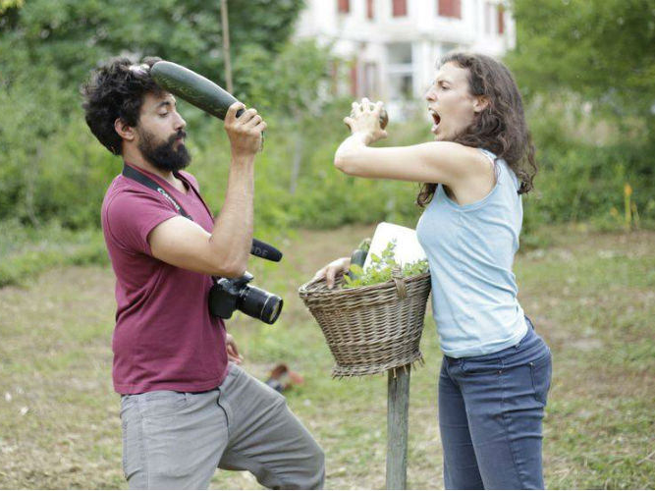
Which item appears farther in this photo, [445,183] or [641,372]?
[641,372]

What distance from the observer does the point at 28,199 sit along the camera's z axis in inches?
433

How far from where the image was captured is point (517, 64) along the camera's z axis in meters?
12.0

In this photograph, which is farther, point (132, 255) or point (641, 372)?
point (641, 372)

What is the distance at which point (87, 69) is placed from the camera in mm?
16200

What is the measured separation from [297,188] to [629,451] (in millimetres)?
7547

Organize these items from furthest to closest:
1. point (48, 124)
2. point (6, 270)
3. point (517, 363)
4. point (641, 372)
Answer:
point (48, 124) → point (6, 270) → point (641, 372) → point (517, 363)

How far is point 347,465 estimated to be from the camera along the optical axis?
477 centimetres

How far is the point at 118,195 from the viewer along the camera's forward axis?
8.70 feet

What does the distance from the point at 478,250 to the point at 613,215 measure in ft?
31.5

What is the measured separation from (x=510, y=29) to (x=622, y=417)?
92.7 feet

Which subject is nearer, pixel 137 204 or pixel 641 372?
pixel 137 204

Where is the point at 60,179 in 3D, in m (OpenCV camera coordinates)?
(-3.70, -0.92, 11.72)

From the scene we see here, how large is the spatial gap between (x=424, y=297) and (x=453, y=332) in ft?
0.70

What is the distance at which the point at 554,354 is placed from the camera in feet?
21.6

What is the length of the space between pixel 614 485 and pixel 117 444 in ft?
9.01

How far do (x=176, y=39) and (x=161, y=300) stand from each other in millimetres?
14504

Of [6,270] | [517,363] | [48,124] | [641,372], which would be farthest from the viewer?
[48,124]

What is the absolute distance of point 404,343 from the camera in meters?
2.79

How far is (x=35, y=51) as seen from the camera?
15753 millimetres

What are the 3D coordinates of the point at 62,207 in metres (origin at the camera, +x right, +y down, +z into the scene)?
(-3.70, -0.53, 11.82)

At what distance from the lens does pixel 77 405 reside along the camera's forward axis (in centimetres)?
559

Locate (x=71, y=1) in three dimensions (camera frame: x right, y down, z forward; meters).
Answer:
(-4.89, -4.66, 16.16)
